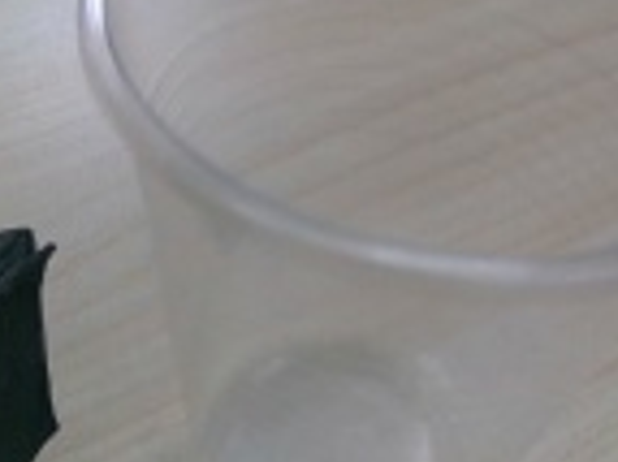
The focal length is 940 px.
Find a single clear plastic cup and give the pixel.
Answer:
(438, 209)

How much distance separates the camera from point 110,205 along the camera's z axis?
7.67 inches

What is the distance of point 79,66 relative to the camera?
0.223 m

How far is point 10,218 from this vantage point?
0.622ft

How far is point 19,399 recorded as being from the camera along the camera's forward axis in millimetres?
92

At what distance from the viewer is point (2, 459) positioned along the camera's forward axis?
3.44 inches

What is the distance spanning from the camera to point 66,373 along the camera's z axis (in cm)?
16.7

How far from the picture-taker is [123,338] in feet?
0.570

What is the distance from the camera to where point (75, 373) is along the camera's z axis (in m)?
0.168
